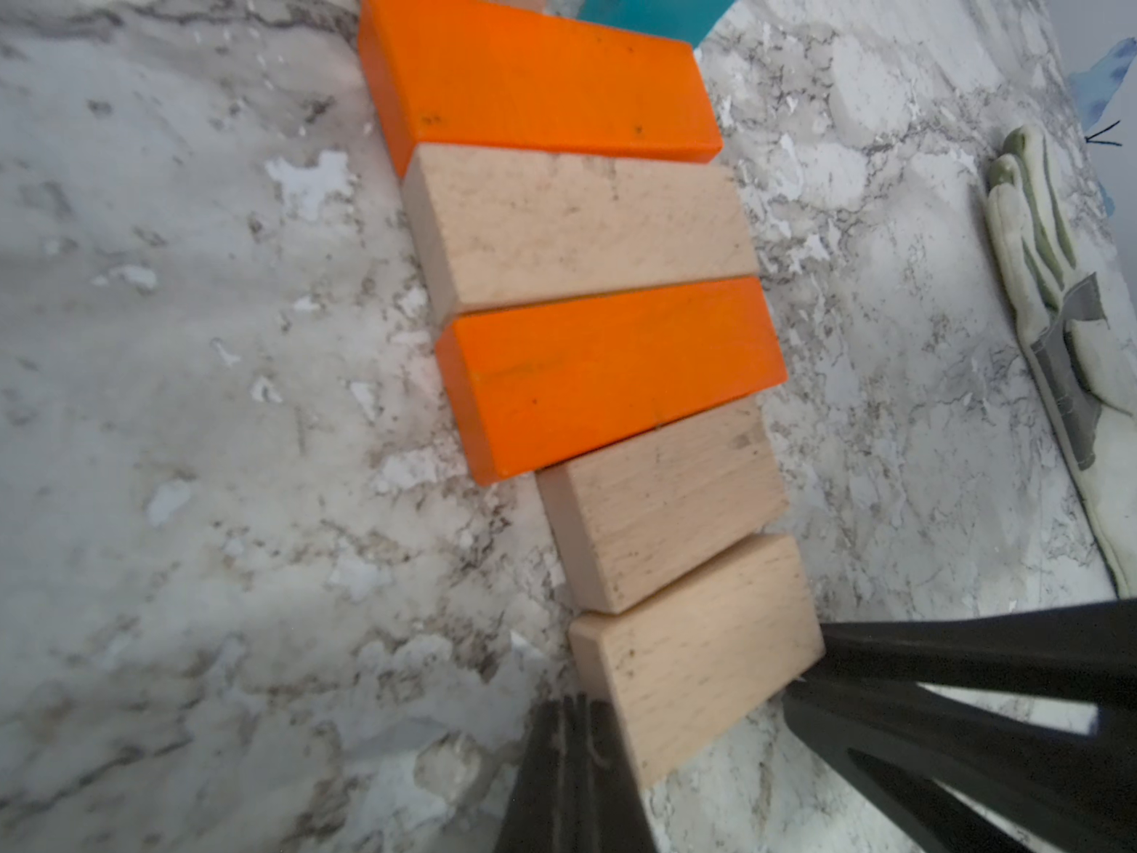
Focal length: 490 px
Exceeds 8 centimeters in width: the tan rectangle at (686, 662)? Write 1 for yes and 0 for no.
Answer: 0
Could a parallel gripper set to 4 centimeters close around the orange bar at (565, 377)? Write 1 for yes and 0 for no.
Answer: 1
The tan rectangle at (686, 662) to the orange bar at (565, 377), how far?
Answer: about 6.0 centimeters
